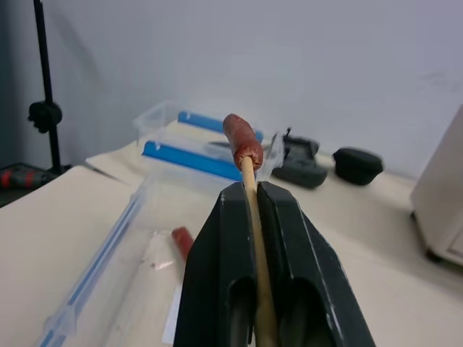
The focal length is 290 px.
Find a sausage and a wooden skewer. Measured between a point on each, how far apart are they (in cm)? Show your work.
Sausage: at (244, 144), depth ≈ 12.4 cm
Wooden skewer: at (265, 327), depth ≈ 6.1 cm
Gap across the image ≈ 4.6 cm
Depth gap = 12.4 - 6.1 = 6.3 cm
Total distance = √(gap across the image² + depth gap²) = √(4.6² + 6.3²) = 7.8 cm
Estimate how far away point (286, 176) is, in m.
0.48
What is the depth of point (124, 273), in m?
0.23
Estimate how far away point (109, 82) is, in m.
0.79
